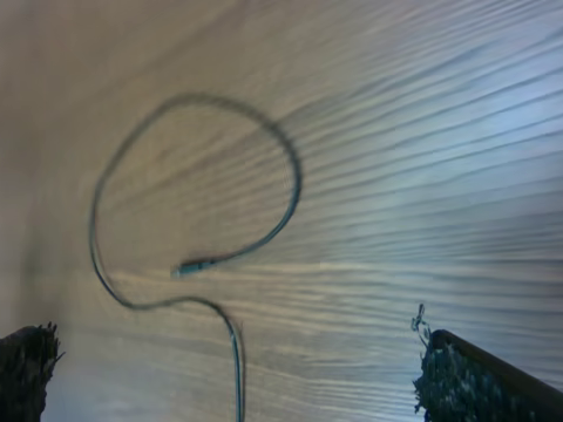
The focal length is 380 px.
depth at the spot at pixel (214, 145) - 33.5 centimetres
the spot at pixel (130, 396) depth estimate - 44.2 centimetres
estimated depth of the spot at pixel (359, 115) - 26.4 centimetres
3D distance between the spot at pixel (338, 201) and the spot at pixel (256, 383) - 18.0 centimetres
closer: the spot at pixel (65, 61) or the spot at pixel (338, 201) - the spot at pixel (338, 201)
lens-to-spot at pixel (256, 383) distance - 33.4 centimetres
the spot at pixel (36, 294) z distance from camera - 55.8 centimetres
